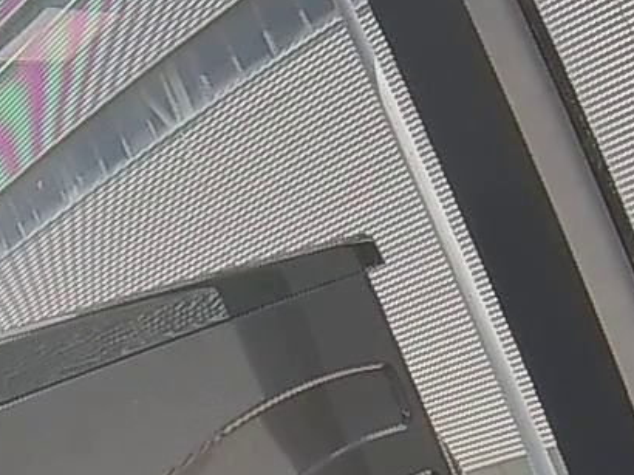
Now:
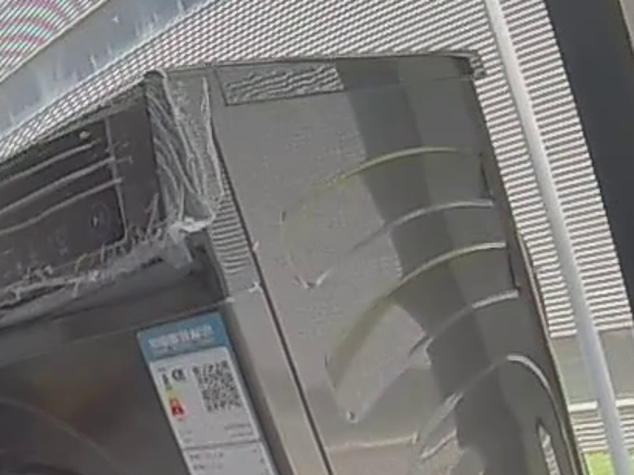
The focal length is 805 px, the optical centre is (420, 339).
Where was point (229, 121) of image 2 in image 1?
[5, 429]
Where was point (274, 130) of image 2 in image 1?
[93, 415]
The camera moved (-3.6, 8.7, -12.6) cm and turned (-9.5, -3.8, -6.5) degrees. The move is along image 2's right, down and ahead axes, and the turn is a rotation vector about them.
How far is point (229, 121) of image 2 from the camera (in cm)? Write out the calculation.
In image 1: (5, 429)
Lens distortion: too large to triangulate
Depth by eye ≈ 43.2 cm
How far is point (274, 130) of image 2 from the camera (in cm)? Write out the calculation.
In image 1: (93, 415)
Lens distortion: too large to triangulate
Depth by eye ≈ 46.5 cm
